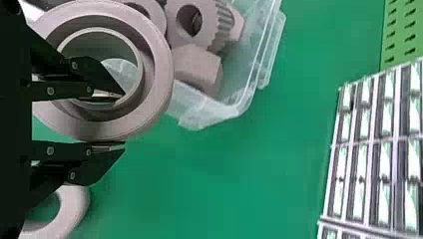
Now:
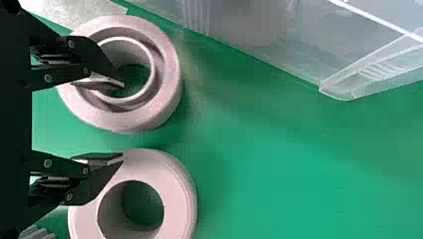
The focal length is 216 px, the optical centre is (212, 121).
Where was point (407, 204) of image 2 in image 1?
[229, 191]
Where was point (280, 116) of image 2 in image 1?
[154, 139]
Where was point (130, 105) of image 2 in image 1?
moved
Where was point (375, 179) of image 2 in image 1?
[212, 178]
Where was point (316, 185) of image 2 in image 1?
[176, 184]
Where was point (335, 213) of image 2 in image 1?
[187, 201]
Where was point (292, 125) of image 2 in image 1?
[161, 146]
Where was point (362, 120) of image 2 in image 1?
[206, 142]
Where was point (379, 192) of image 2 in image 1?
[214, 185]
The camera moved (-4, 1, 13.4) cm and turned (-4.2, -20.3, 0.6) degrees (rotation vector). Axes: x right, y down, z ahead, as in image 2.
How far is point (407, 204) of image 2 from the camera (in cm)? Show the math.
Same point in image 1: (229, 191)
Lens distortion: small
Without the rotation = (229, 191) rotated by (4.2, 20.3, -0.6) degrees = (311, 179)
Disparity in x = 311 - 407 = -96 px
Pixels from centre = 311 - 212 = 99 px
Depth = (focal length * move right - pixels from centre * move ahead) / disparity = (216 * (-4) - 99 * 13.4) / (-96) = (-864 - 1326.6) / (-96) = -2190.6 / (-96) = 22.8 cm
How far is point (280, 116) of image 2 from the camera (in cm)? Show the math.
Same point in image 1: (154, 139)
Lens distortion: small
Without the rotation = (154, 139) rotated by (4.2, 20.3, -0.6) degrees = (232, 123)
Disparity in x = 232 - 280 = -48 px
Pixels from centre = 232 - 212 = 20 px
Depth = (focal length * move right - pixels from centre * move ahead) / disparity = (216 * (-4) - 20 * 13.4) / (-48) = (-864 - 268) / (-48) = -1132 / (-48) = 23.6 cm
